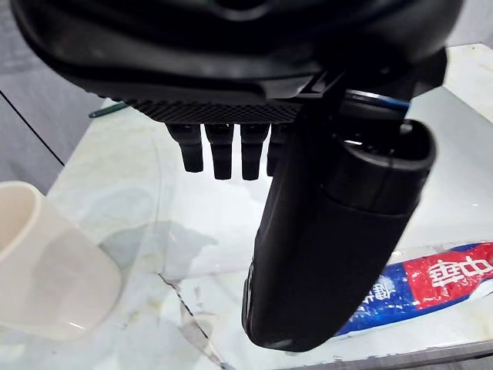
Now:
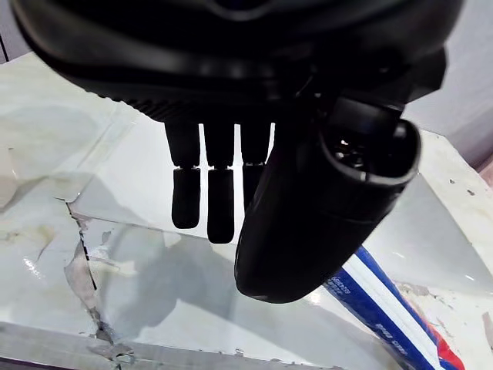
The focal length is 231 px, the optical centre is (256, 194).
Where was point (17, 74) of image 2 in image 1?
[76, 176]
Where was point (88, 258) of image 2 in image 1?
[192, 314]
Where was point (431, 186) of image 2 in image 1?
[483, 116]
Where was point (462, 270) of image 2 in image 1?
out of view
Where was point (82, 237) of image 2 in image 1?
[180, 298]
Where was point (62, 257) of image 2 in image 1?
[174, 320]
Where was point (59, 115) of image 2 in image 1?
[121, 199]
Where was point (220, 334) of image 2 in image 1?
[316, 349]
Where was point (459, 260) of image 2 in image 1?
out of view
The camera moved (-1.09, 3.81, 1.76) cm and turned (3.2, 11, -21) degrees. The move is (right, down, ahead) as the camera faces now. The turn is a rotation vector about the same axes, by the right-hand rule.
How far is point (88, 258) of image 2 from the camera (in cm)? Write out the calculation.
Same point in image 1: (192, 314)
Lens distortion: small
With the camera's turn undone = (192, 314) rotated by (-3.2, -11, 21) degrees = (91, 299)
Disparity in y = 299 - 258 = 41 px
Pixels from centre = 299 - 194 = 105 px
Depth = (focal length · move down - pixels from centre · move ahead) / disparity = (231 · 3.81 - 105 · 1.76) / 41 = (880.11 - 184.8) / 41 = 695.31 / 41 = 17.0 cm
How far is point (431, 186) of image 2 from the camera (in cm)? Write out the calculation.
Same point in image 1: (483, 116)
Lens distortion: small
With the camera's turn undone = (483, 116) rotated by (-3.2, -11, 21) degrees = (416, 206)
Disparity in y = 206 - 186 = 20 px
Pixels from centre = 206 - 194 = 12 px
Depth = (focal length · move down - pixels from centre · move ahead) / disparity = (231 · 3.81 - 12 · 1.76) / 20 = (880.11 - 21.12) / 20 = 858.99 / 20 = 42.9 cm
